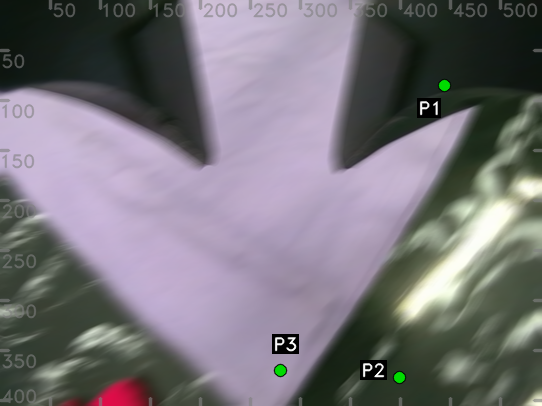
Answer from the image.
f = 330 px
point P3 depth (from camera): 9.5 inches
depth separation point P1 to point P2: 6.3 inches
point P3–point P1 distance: 9.1 inches
